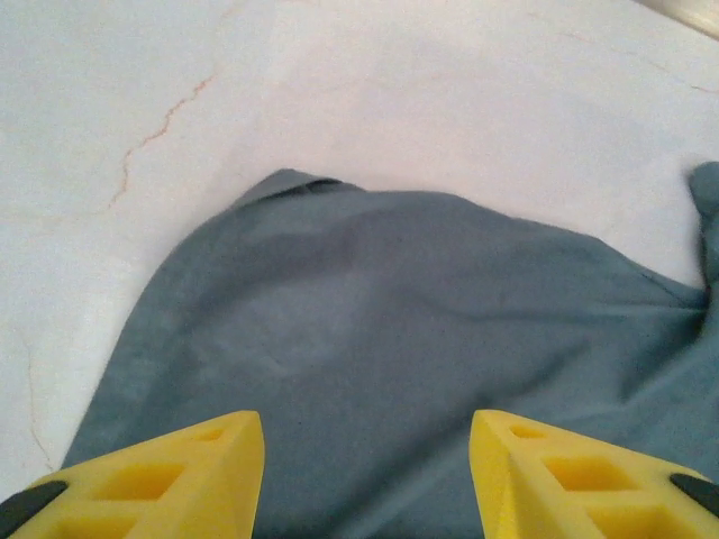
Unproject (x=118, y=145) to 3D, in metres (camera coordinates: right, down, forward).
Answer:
(-0.128, -0.065, 0.232)

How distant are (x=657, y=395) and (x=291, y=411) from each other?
0.250 m

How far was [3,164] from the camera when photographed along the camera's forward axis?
0.703ft

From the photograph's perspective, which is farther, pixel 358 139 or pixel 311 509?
pixel 358 139

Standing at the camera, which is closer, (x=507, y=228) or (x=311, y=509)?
(x=311, y=509)

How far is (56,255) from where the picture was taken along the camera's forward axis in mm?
212

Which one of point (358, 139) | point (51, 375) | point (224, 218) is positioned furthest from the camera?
point (358, 139)

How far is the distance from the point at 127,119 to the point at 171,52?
0.050 metres

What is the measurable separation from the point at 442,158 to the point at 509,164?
52 mm

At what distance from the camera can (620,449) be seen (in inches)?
2.84

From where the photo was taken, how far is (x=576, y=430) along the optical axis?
0.273 meters

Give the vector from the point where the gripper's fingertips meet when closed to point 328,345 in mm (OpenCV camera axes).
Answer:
(-19, 7, 147)

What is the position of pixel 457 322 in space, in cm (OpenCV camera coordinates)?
(5.9, 3.3, 26.7)

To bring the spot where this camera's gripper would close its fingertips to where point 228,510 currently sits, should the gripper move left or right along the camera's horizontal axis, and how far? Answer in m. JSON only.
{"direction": "left", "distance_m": 0.023}

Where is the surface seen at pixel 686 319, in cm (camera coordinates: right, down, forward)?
(23.8, 3.7, 31.8)

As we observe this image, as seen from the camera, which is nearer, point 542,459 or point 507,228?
point 542,459

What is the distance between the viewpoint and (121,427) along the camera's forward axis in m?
0.203

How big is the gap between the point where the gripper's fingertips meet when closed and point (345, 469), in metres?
0.152

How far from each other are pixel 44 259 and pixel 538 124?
0.322 m

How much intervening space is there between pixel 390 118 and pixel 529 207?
11.3 cm

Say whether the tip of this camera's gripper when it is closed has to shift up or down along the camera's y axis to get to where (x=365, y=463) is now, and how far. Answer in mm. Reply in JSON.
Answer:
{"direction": "down", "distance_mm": 68}

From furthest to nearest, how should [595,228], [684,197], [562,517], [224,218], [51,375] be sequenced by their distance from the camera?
[684,197] > [595,228] > [224,218] > [51,375] > [562,517]

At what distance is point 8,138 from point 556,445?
10.63 inches

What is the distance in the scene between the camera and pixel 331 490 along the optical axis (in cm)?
22.4

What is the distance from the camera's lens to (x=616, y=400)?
0.946 feet

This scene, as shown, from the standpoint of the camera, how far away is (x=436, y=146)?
29.2 cm

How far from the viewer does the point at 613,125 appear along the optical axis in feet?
1.140
